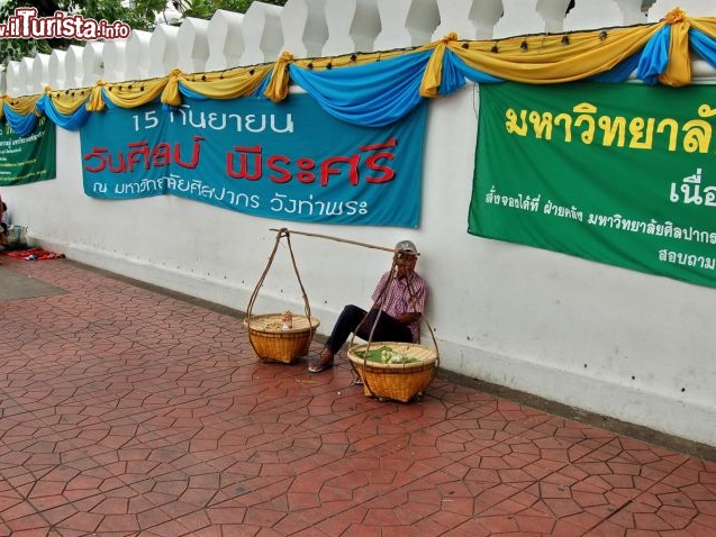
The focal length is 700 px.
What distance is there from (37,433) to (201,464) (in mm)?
1200

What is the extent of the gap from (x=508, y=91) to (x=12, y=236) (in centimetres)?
958

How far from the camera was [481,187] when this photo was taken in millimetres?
5337

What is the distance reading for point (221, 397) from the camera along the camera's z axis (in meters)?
5.13

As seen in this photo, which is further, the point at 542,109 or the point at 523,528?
the point at 542,109

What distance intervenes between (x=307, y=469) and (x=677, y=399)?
237cm

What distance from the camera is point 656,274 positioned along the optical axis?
14.5ft

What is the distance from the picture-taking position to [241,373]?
18.6 feet

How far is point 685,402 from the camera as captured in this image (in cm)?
437

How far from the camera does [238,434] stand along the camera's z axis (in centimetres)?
447

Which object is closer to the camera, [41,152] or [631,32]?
[631,32]

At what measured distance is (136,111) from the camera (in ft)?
29.5

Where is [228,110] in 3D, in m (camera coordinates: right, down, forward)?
(-1.39, -1.70, 7.56)

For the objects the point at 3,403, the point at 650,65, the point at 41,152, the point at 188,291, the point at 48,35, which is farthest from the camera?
the point at 48,35

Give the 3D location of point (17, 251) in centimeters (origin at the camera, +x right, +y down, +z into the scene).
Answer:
(-558, -29, 1155)

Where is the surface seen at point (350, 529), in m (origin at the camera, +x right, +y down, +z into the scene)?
(-0.04, 1.26, 3.37)

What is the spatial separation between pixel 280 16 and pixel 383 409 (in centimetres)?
422

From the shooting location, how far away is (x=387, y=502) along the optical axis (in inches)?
143

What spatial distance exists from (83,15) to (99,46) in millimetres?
7525

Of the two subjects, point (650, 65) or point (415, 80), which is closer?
point (650, 65)

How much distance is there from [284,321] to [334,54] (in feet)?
8.16

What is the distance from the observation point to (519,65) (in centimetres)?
487

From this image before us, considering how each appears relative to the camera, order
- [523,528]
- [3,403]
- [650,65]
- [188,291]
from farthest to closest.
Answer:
[188,291] > [3,403] > [650,65] > [523,528]
